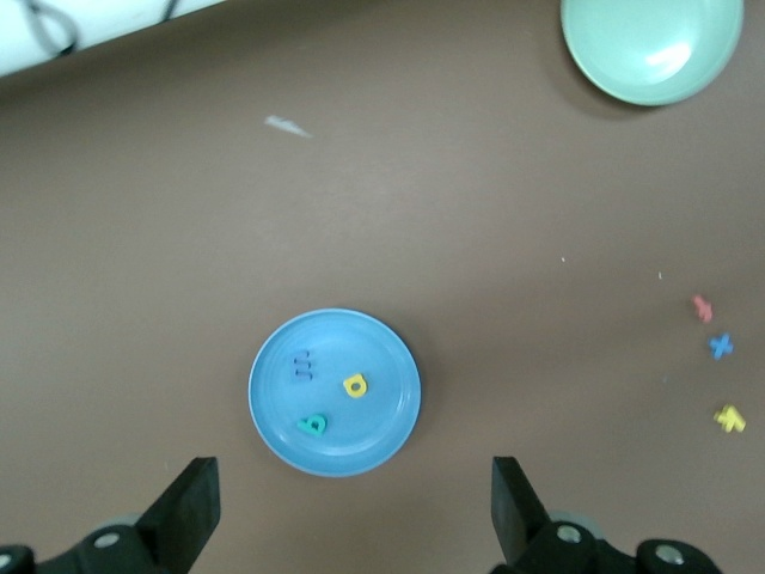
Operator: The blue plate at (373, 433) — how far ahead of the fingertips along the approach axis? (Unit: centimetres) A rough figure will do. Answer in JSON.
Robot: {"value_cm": 38}
